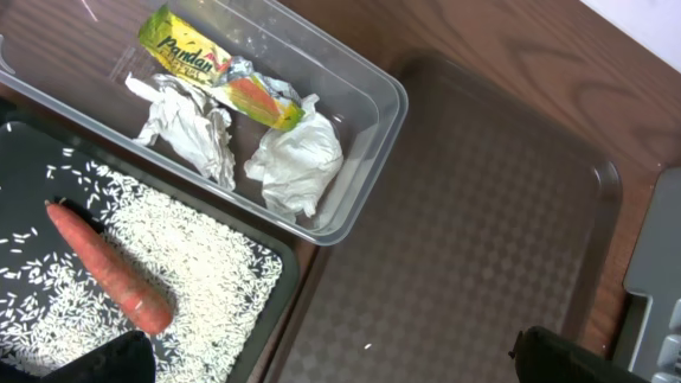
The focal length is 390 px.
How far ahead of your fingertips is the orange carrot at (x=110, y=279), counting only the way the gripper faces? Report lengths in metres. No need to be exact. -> ~0.17 metres
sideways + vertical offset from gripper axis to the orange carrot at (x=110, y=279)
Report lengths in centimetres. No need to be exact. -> 17 centimetres left, then 10 centimetres down
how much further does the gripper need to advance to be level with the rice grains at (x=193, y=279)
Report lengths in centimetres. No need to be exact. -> ~20 centimetres
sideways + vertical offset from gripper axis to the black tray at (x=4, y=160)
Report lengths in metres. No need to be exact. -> 0.25 metres left, then 0.02 metres down
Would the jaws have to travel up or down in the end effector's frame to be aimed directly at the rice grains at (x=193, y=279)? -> down
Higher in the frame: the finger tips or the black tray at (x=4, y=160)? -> the black tray at (x=4, y=160)
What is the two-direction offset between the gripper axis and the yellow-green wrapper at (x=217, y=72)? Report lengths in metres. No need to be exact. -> 0.09 metres left, then 0.04 metres up
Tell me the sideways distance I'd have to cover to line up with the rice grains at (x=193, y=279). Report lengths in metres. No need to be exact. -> 0.12 metres left
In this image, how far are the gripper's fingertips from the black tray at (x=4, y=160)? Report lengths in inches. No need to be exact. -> ~13 inches
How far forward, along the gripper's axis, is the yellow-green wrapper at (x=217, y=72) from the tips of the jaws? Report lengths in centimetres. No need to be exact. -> ~26 centimetres
